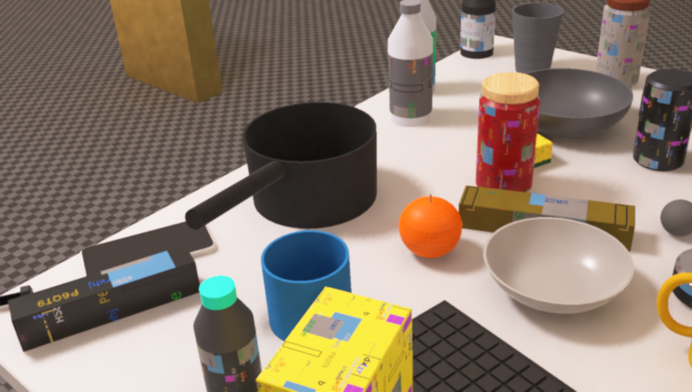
distance from camera to the bottle at (x=410, y=69)? Its depth is about 108.4 centimetres.
distance from camera to the ball at (x=677, y=217)? Its depth is about 83.4 centimetres.
distance from camera to the pot at (x=308, y=182)? Its depth is about 87.4 centimetres.
